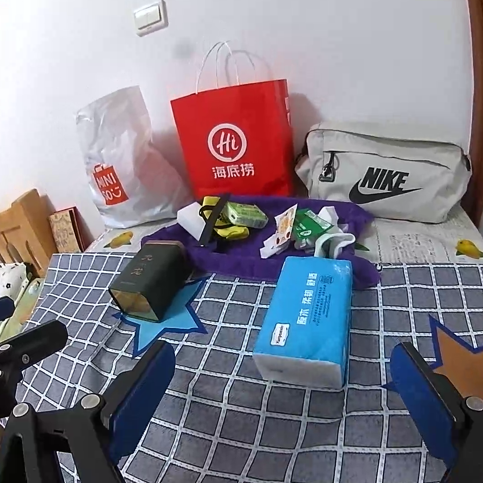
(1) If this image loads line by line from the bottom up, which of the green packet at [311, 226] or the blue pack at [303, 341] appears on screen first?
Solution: the blue pack
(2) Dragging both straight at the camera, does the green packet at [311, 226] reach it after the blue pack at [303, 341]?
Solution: yes
